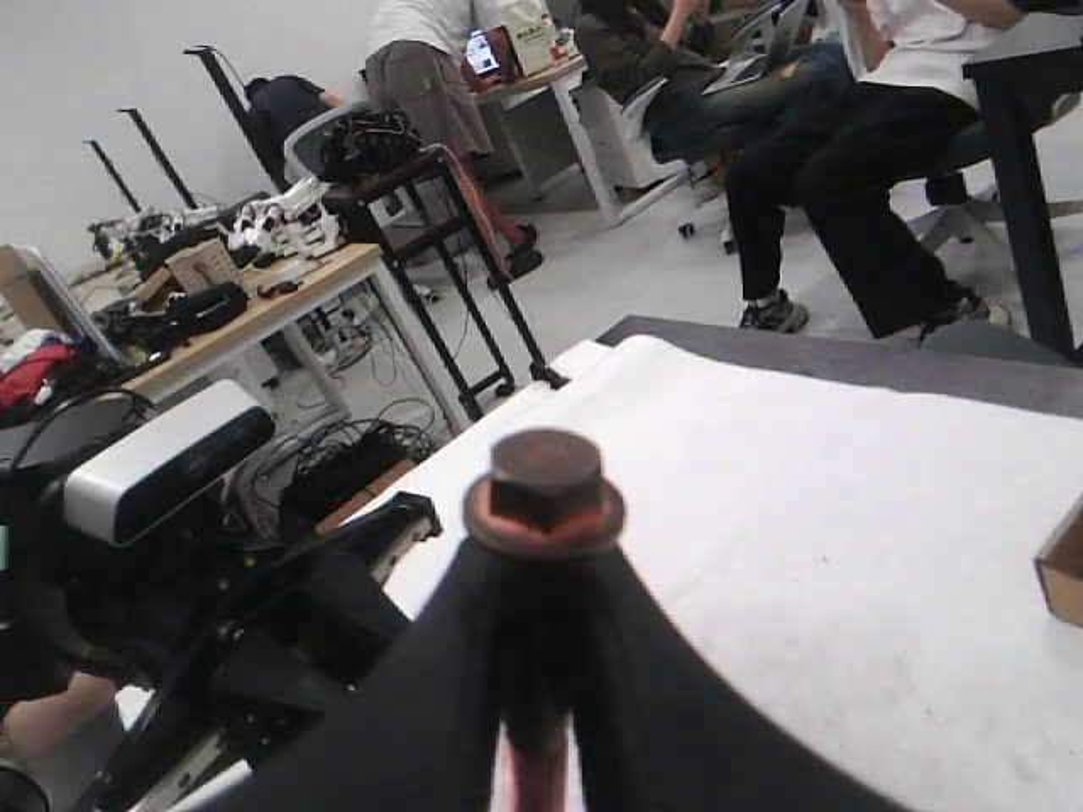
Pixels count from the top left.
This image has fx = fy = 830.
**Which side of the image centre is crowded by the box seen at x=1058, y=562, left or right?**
Right

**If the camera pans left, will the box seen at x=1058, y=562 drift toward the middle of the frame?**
No

